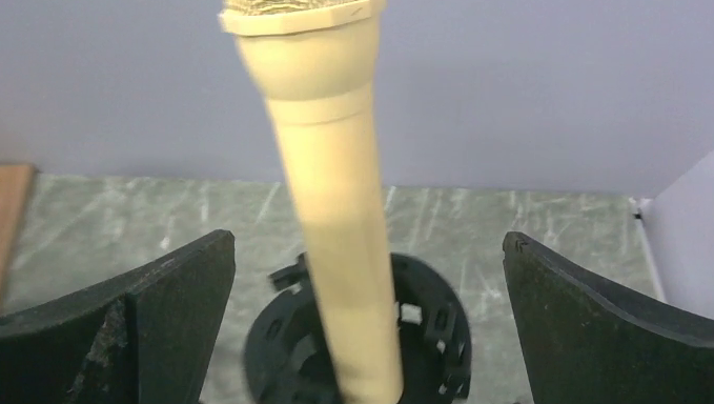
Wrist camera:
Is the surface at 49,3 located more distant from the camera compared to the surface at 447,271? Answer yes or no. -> no
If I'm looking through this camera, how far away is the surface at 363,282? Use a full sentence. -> The depth of the surface at 363,282 is 17.8cm.
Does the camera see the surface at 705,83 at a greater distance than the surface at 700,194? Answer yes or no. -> no
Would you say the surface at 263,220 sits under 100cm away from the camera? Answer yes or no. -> yes
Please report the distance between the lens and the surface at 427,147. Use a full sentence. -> Looking through the camera, the surface at 427,147 is about 53.2cm away.
